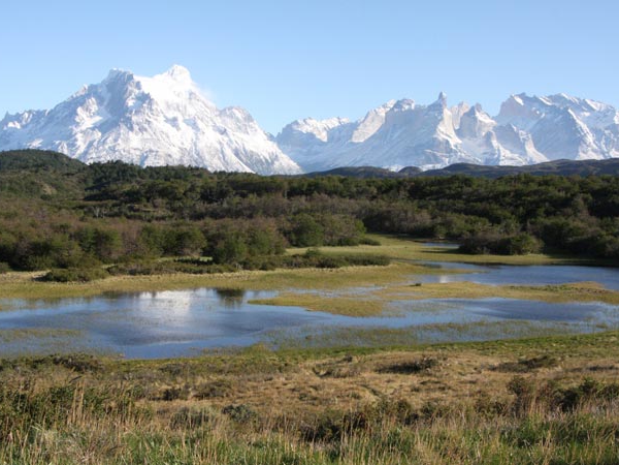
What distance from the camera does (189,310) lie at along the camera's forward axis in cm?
3285

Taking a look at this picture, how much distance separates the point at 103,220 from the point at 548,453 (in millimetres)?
62456

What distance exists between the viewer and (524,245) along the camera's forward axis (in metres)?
69.8

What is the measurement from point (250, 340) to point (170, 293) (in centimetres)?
1461

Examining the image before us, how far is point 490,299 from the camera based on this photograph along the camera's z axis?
126ft

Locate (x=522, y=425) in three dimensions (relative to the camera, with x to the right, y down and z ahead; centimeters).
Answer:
(301, 272, 926)

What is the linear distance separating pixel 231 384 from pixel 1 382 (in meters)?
7.19

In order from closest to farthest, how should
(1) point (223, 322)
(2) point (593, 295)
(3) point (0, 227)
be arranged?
(1) point (223, 322), (2) point (593, 295), (3) point (0, 227)

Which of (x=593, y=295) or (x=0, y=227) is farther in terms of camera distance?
(x=0, y=227)

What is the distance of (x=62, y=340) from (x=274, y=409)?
540 inches

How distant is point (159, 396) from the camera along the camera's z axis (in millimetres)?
16091

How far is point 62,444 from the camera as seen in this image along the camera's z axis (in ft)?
22.7

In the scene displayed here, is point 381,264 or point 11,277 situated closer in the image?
point 11,277

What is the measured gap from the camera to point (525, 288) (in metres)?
42.7

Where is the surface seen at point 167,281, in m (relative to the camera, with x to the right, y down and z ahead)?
(-9.44, 3.27, 43.86)

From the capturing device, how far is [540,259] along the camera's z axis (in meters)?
64.8

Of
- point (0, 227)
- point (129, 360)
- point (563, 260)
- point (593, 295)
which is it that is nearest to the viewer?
point (129, 360)

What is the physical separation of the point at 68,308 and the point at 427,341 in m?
18.1

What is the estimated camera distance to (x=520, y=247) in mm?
69427

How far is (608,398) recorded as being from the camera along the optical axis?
43.7ft

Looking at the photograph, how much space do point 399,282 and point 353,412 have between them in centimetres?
3446

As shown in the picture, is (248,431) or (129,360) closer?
(248,431)

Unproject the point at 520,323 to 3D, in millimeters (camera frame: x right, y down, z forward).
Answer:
(9644, 4175, 29919)
